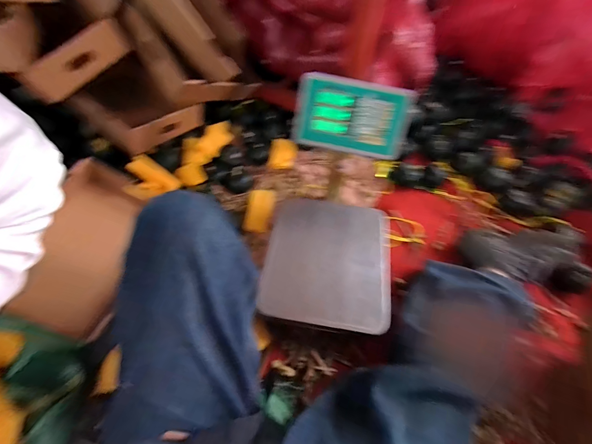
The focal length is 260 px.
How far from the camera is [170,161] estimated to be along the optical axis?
836 mm

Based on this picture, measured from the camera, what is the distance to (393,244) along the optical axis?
0.727m

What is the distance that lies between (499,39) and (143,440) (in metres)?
1.534

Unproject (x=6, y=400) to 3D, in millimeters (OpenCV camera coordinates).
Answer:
(-511, 316, 464)

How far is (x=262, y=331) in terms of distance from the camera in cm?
62.8

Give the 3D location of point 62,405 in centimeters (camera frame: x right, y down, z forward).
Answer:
(-43.7, 34.4, 49.2)

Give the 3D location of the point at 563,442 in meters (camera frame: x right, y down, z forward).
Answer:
(0.522, 0.431, 0.513)

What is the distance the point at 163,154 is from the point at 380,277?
73.4 centimetres

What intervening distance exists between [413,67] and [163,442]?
113.2 centimetres

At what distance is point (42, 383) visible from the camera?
495mm

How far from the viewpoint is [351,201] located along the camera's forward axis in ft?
2.789

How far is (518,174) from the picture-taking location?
2.965 feet

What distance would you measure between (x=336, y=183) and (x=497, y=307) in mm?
480

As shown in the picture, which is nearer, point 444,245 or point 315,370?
point 315,370

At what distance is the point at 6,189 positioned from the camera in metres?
0.119

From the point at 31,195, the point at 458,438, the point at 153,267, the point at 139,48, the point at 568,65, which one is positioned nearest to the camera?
the point at 31,195

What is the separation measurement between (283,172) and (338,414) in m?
0.688

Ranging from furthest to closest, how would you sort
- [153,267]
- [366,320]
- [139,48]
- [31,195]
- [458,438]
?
[139,48] > [366,320] > [458,438] > [153,267] > [31,195]

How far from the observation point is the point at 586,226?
3.130ft

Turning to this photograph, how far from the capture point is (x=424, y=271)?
2.160ft

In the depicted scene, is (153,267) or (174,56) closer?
(153,267)

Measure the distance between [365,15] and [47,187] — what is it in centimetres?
79.3

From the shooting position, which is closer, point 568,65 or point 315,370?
point 315,370
